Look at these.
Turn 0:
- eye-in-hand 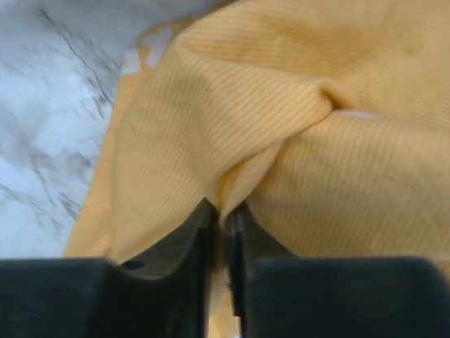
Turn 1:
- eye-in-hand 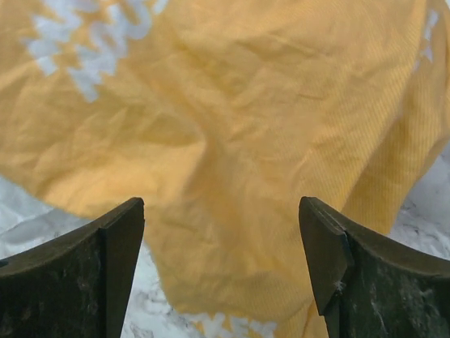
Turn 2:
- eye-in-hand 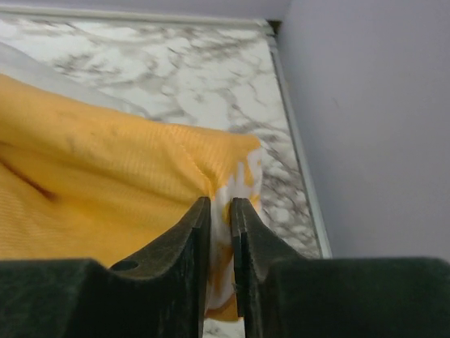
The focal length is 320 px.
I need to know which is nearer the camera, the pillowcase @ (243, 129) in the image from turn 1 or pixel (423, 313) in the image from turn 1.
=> Pixel (423, 313) in the image from turn 1
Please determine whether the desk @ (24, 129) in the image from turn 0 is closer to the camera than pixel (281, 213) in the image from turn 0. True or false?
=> False
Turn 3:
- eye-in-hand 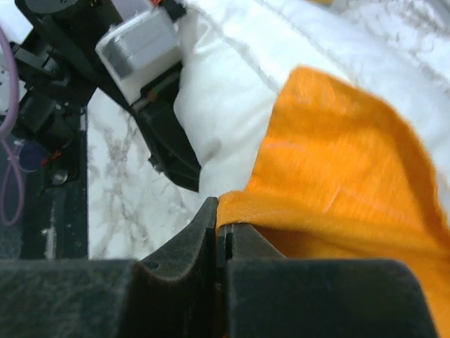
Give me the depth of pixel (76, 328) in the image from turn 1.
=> 8.6 cm
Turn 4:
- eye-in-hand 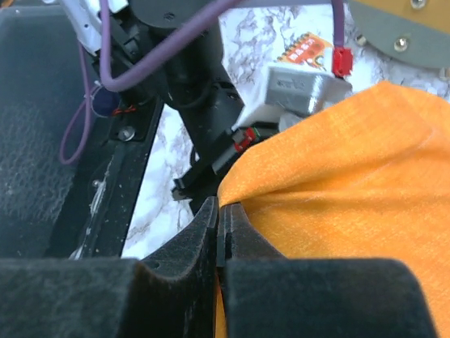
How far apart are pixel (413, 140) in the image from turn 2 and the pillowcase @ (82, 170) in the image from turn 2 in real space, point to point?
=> 31.8 cm
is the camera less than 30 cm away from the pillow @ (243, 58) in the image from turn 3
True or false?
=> True
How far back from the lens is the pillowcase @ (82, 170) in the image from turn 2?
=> 16.6 cm
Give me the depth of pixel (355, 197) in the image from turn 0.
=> 11.9 cm
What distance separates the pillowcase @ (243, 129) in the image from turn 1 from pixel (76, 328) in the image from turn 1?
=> 16.5 cm
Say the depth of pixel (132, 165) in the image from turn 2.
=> 15.3 cm
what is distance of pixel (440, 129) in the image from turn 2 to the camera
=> 29.3 cm
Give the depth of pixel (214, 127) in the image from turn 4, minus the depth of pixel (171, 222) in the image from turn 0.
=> 10.8 cm
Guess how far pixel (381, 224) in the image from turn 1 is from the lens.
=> 24.3 cm
